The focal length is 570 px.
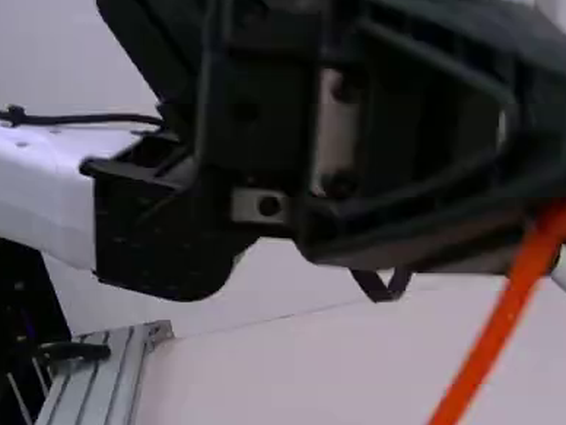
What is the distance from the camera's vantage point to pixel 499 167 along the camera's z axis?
0.307 feet

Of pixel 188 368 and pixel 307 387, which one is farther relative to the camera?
pixel 188 368

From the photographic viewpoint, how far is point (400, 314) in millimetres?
886

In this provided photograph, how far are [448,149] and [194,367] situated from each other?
2.547 feet

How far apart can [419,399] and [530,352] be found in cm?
17.5

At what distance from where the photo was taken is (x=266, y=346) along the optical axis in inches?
33.98

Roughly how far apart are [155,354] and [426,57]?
0.850 meters

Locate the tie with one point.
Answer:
(470, 367)

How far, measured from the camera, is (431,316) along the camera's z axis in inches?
34.15

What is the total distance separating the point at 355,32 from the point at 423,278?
34.46 inches

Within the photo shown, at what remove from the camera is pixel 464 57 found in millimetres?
103

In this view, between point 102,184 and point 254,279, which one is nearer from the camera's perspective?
point 102,184

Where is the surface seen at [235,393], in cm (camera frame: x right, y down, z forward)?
(-6.5, 24.8, 77.0)

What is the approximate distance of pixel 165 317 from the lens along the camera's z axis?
0.911 meters

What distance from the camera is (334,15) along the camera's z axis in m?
0.129

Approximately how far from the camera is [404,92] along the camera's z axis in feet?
0.409

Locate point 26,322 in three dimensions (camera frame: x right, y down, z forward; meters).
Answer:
(-0.797, 0.342, 1.775)
